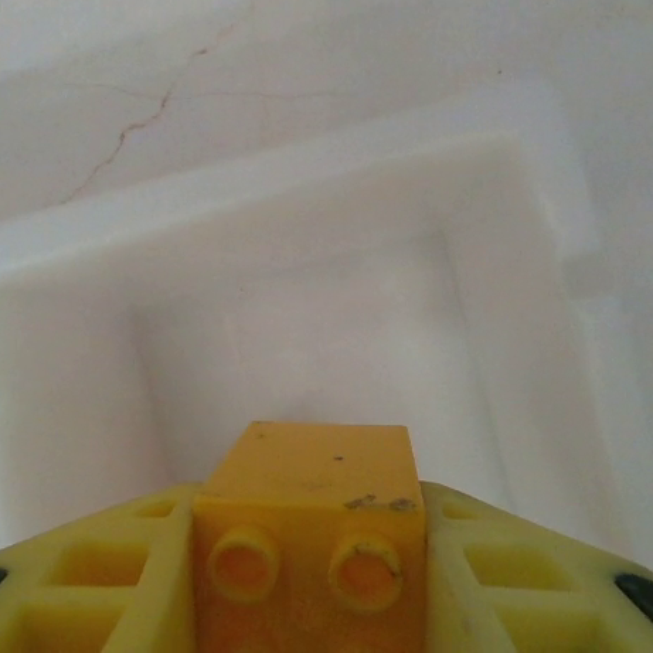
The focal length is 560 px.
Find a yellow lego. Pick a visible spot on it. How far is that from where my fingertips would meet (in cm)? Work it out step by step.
Where the fingertips would meet: at (309, 512), depth ≈ 9.4 cm
Yellow lego: at (309, 517), depth ≈ 7.5 cm
Ahead = object depth - fingertip depth = 7.5 - 9.4 = -1.9 cm
Right of the fingertips ≈ 0.0 cm
Down from the fingertips ≈ -0.6 cm
Straight-line distance = √(ahead² + right² + down²) = √((-1.9)² + 0.0² + (-0.6)²) = 2.0 cm
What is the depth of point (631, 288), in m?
0.16
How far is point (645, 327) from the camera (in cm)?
16.3
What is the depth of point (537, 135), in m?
0.09
